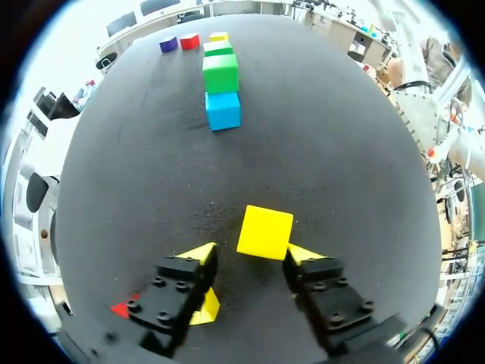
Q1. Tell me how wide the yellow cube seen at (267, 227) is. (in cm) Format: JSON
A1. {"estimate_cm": 3.0}

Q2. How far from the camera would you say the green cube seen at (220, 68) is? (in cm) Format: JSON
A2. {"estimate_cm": 10.7}

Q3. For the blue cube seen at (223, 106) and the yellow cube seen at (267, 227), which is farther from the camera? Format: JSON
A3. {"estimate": "blue cube"}

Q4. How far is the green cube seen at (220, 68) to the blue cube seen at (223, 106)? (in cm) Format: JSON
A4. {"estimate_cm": 3.6}

